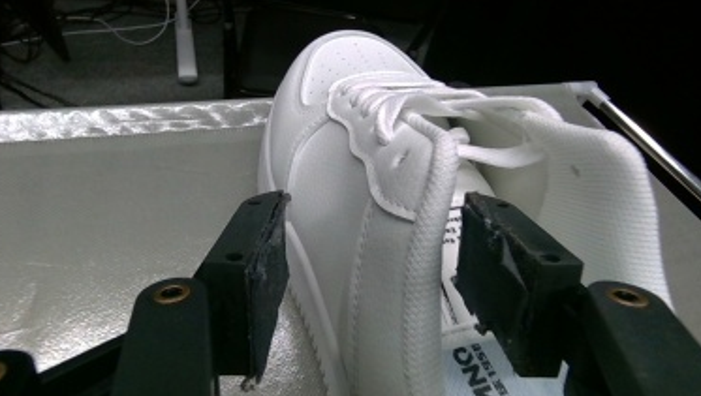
Could you estimate how far the spot at 143,395 is from the camera? Use inches. Answer in a sentence. That's 1.9 in.
Could you estimate how far the silver shelf at 83,214 is from the camera? Use inches. Answer in a sentence. That's 7.2 in.
Could you estimate how far the spot at 412,346 is from the camera? Use inches. Answer in a sentence. That's 3.4 in.
Could you estimate how far the spot at 433,235 is from the camera? Use inches. Answer in a sentence. That's 3.4 in.
Could you estimate how far the spot at 418,323 is from the camera? Use inches. Answer in a sentence. That's 3.4 in.
Could you estimate how far the spot at 91,381 is from the camera? Use inches. Answer in a sentence. That's 2.4 in.
Which sits in front relative to the camera, the spot at 138,81 or the spot at 305,350? Answer in a sentence. That would be the spot at 305,350.
